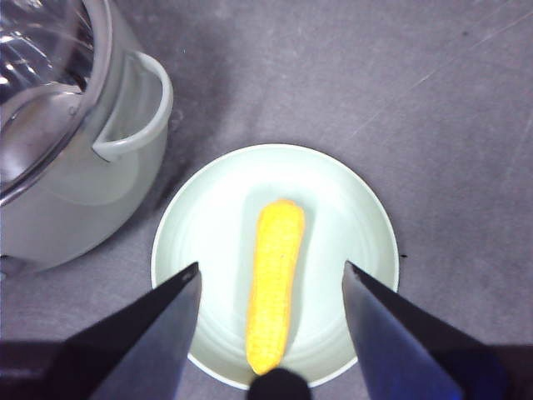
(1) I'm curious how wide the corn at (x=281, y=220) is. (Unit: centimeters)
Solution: 3.0 cm
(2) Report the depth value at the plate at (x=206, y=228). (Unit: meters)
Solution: I'd estimate 0.328 m.
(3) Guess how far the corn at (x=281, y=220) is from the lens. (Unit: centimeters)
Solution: The depth is 29.4 cm.
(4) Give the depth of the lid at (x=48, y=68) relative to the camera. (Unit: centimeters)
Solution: Estimated at 33.3 cm.
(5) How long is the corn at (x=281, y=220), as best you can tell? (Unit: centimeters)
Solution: 13.1 cm.
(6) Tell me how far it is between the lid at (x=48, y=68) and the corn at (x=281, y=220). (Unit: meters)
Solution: approx 0.247 m
